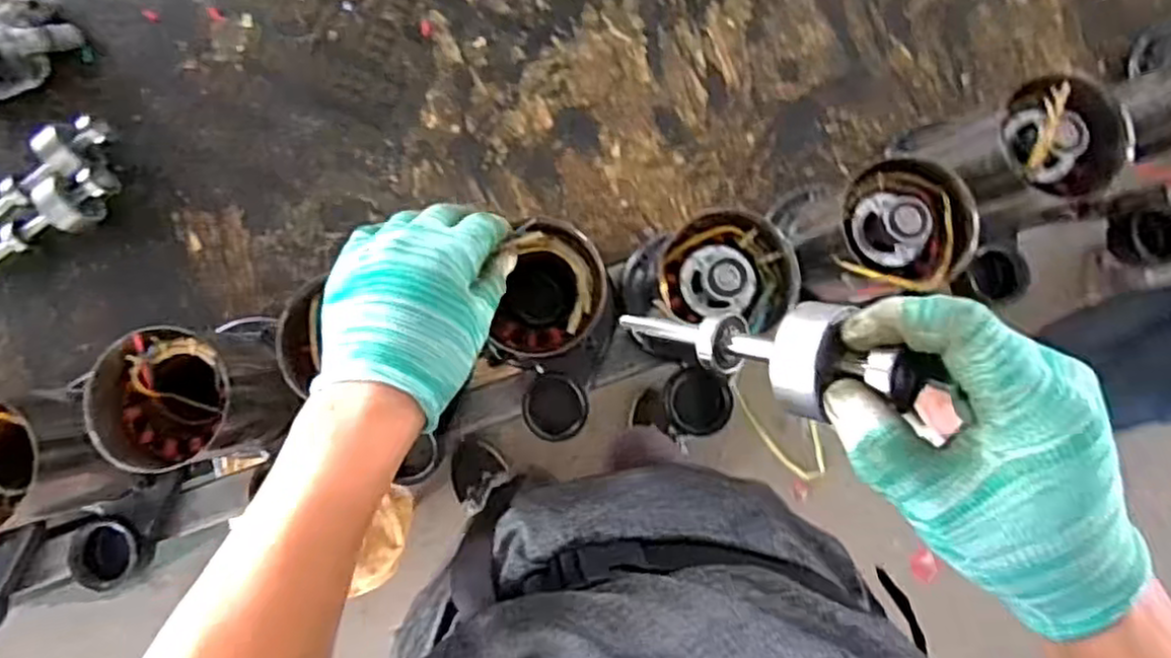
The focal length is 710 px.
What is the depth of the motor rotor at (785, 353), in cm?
34.9
